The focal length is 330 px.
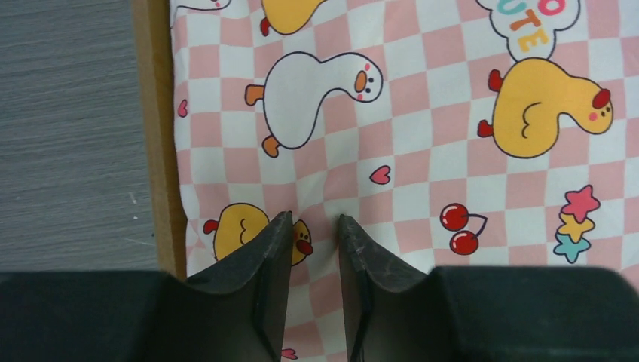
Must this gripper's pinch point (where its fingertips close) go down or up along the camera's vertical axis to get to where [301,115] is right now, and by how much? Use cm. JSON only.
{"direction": "up", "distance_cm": 4.8}

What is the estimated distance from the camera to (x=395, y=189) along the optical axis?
0.461 ft

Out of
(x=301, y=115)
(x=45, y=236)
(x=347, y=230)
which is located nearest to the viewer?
(x=347, y=230)

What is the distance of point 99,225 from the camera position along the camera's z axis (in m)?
0.280

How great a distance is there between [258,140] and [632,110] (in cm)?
15.5

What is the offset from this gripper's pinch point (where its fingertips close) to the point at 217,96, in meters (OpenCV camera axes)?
(-0.045, -0.058, 0.001)

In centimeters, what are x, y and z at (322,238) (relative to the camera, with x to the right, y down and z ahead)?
(0.2, 2.4, 14.3)

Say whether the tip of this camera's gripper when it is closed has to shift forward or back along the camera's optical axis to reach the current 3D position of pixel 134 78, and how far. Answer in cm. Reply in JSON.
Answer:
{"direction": "forward", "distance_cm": 13.9}

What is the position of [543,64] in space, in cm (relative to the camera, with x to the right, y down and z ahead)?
(9.0, -4.8, 12.9)

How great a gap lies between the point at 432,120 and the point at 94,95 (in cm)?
29.5

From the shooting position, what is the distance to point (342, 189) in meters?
0.141

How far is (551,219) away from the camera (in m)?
0.137

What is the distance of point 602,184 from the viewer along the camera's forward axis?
13.3 cm

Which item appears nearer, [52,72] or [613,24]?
[613,24]

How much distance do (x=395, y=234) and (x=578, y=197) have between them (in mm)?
77

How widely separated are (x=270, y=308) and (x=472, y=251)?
0.093 metres

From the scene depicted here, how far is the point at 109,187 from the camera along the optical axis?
28.2 centimetres

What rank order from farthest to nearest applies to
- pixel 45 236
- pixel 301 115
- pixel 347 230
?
pixel 45 236 > pixel 301 115 > pixel 347 230

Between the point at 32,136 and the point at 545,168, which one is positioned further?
the point at 32,136

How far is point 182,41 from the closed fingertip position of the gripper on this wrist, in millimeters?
107

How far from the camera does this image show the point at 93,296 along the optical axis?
1.29 inches

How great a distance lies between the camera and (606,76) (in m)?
0.129

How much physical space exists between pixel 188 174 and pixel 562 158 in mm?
162

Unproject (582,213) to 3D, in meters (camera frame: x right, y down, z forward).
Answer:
(0.111, 0.013, 0.135)

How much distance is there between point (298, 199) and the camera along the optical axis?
143 mm

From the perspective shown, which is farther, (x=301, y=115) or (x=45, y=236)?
(x=45, y=236)

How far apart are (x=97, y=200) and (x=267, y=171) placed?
0.713 ft
